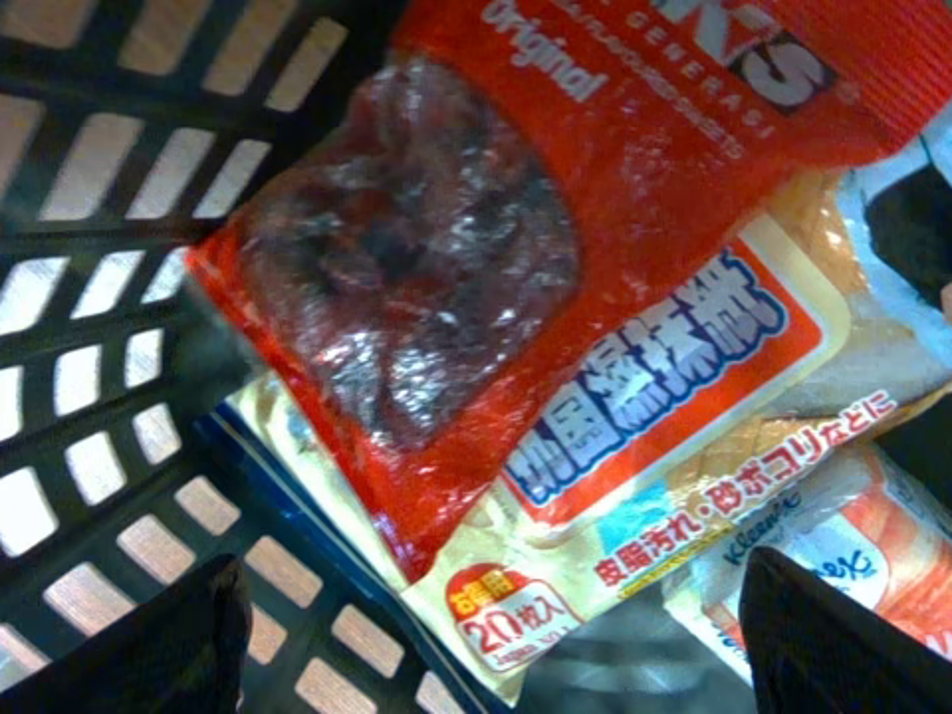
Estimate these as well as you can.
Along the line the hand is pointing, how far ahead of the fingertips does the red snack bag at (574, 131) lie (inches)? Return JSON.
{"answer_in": 2.4}

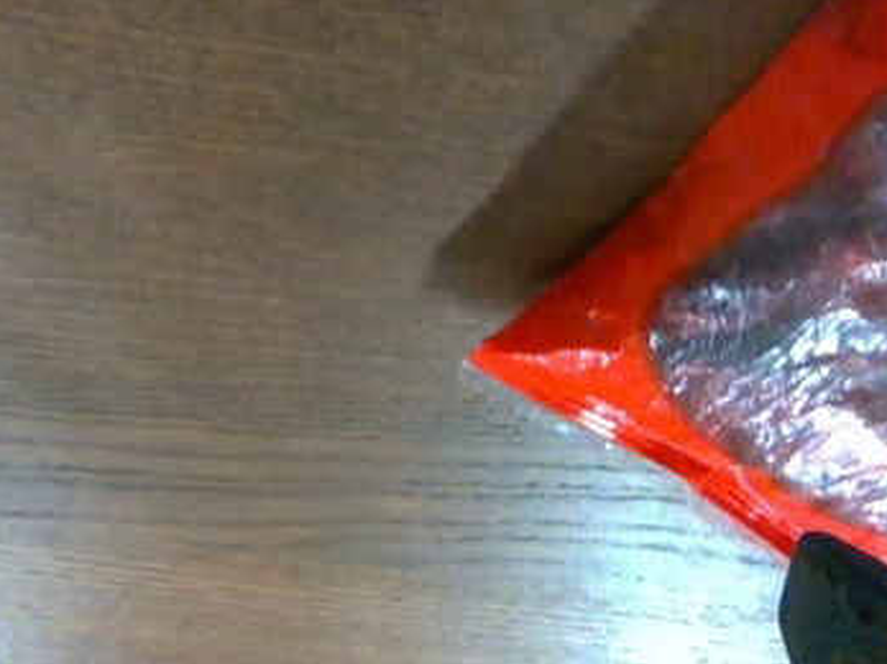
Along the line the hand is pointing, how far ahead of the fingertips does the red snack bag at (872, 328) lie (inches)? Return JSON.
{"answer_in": 2.0}

